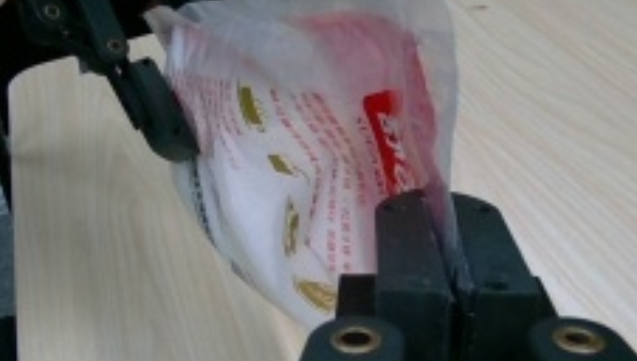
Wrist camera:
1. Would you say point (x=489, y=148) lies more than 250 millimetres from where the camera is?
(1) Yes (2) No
1
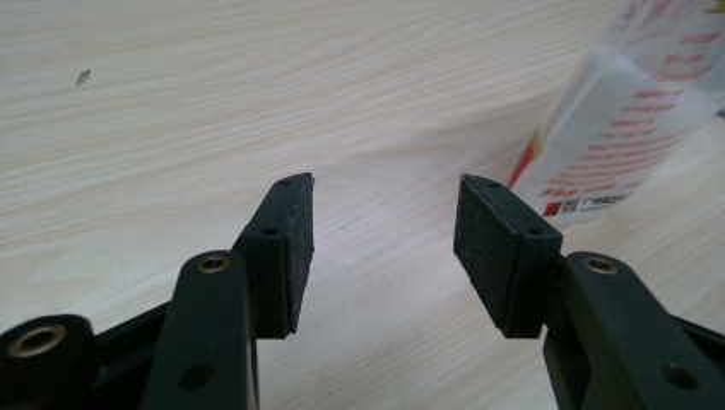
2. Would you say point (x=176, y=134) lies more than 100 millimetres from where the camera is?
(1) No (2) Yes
2
